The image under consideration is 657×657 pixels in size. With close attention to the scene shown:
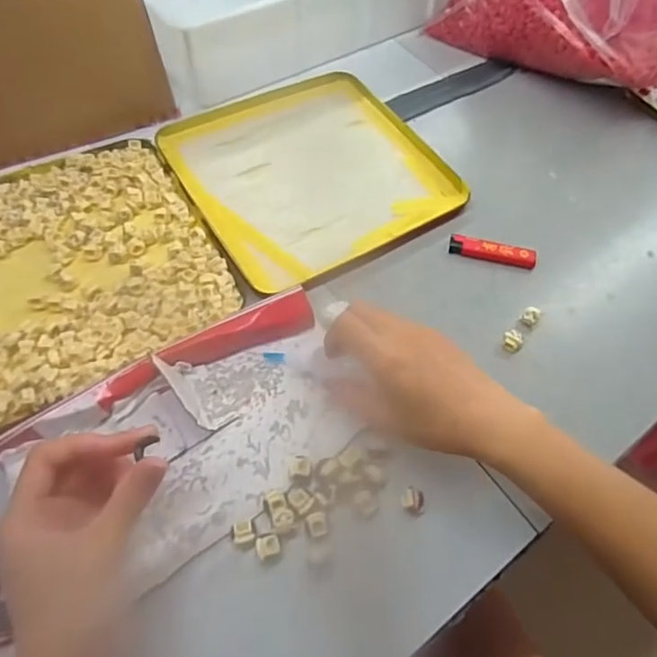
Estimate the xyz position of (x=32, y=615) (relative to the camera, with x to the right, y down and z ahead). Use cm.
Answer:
(-13.9, 13.5, 28.4)

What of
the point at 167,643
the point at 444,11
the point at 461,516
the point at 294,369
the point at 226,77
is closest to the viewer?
the point at 167,643

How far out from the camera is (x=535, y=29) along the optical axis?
574 mm

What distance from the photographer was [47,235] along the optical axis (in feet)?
1.561

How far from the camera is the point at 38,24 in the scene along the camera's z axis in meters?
0.477

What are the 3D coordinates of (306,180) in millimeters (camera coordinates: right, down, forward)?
(-22, -149, 535)

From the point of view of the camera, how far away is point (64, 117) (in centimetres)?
54.0

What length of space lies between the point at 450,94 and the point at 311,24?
0.593ft

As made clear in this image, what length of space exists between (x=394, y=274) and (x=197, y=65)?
0.967ft

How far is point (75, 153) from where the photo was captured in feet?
1.703

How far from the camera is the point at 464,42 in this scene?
0.655m

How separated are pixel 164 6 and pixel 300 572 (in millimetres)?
621

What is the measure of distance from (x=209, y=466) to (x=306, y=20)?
0.466m

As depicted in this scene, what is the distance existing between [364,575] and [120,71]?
1.638ft

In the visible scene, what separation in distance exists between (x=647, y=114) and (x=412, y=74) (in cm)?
28.3

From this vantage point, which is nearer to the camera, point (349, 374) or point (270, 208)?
point (349, 374)

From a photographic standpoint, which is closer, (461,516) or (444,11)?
(461,516)

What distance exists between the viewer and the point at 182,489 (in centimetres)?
38.2

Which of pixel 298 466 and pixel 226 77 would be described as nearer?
pixel 298 466

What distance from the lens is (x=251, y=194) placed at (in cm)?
52.4

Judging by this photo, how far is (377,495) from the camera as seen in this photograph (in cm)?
37.6

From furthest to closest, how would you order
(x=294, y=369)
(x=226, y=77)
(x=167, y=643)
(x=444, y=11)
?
(x=444, y=11) > (x=226, y=77) > (x=294, y=369) > (x=167, y=643)

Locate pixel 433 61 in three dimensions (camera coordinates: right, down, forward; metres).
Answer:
(0.133, -0.339, 0.658)
